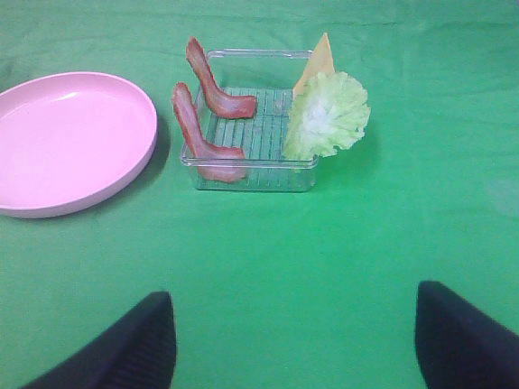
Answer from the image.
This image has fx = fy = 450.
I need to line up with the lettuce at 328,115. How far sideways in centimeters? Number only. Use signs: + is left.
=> -5
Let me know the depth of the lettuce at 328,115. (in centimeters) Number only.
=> 45
